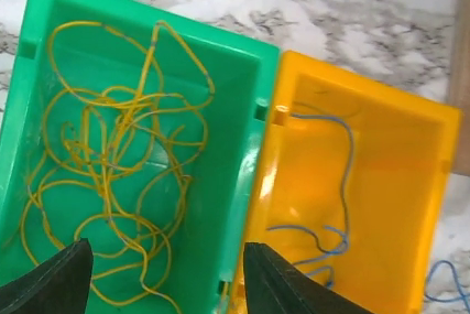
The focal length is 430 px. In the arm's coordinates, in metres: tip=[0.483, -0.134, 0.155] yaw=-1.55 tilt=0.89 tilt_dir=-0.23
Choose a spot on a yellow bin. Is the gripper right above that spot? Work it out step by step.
Yellow bin: at (404, 133)
Spot straight below the gripper: (119, 224)
Offset right in the picture ≈ 0.171 m
Offset up in the picture ≈ 0.056 m
Picture right, in the arm's axes = (cos(yaw), sin(yaw)) = (cos(-1.55), sin(-1.55)) = (0.021, -1.000)
Picture up, in the arm's axes = (-sin(yaw), cos(yaw)) = (1.000, 0.021)
Move = offset right × picture right + offset up × picture up = 0.171 × (0.021, -1.000) + 0.056 × (1.000, 0.021) = (0.060, -0.170) m
Target = tip + move = (0.483, -0.134) + (0.060, -0.170) = (0.543, -0.304) m
Length of the move = √(0.060² + (-0.170)²) = 0.180 m
Lined up (within 0.02 m)? 0.180 ≥ 0.02, so no
